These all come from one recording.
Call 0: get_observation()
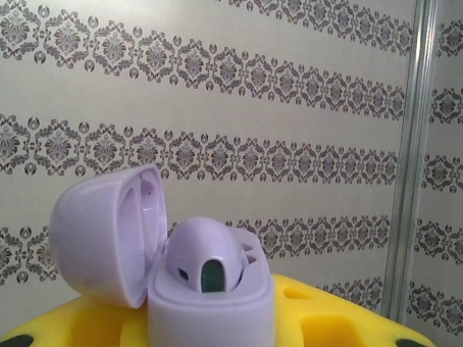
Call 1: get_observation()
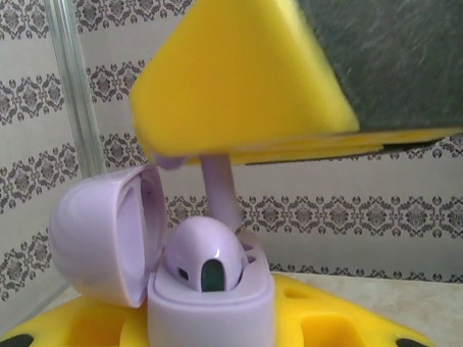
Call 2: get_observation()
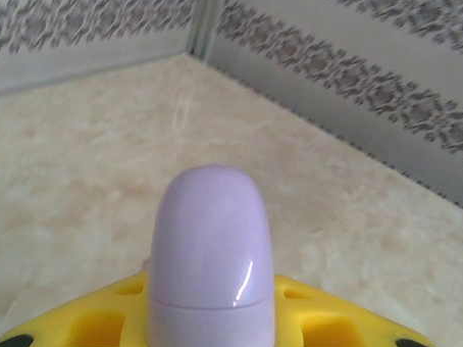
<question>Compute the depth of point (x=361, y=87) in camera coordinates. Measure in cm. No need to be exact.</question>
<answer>approx. 65 centimeters</answer>
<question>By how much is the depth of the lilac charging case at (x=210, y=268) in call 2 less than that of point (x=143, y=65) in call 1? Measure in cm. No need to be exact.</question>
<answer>66 centimeters</answer>
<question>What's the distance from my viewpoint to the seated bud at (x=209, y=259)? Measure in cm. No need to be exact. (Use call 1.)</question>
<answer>approx. 6 centimeters</answer>
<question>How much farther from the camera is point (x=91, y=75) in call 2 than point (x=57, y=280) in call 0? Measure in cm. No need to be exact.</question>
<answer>8 centimeters</answer>
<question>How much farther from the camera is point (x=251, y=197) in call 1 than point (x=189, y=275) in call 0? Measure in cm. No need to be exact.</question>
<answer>67 centimeters</answer>
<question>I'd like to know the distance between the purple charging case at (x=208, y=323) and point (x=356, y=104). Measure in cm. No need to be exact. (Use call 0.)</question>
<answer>approx. 78 centimeters</answer>
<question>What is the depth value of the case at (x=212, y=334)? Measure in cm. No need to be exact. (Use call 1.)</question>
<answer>approx. 6 centimeters</answer>
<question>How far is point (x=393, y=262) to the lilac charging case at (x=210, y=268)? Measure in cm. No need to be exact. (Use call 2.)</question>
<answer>approx. 42 centimeters</answer>
